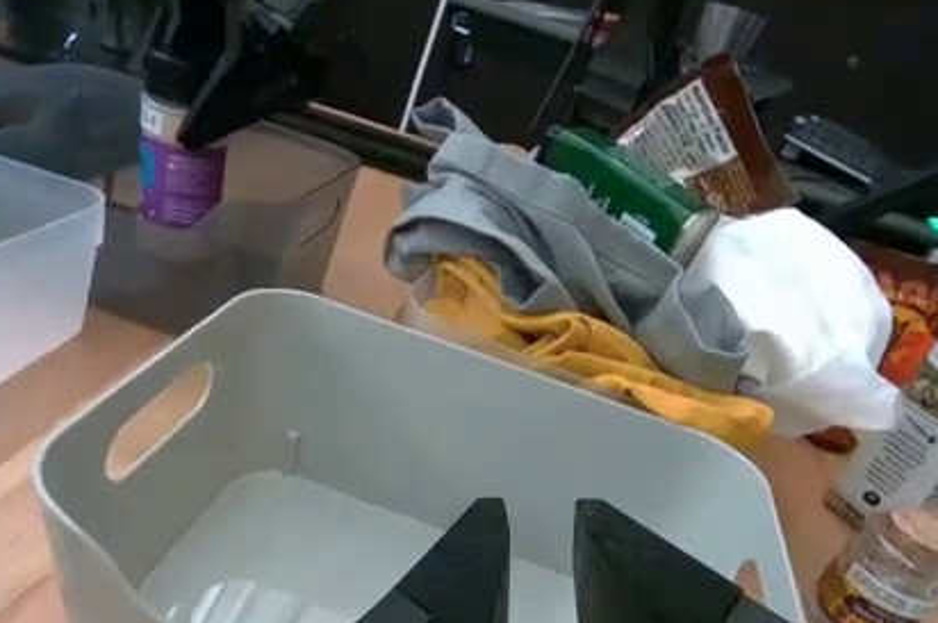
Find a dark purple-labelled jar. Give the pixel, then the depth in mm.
(180, 185), 416 millimeters
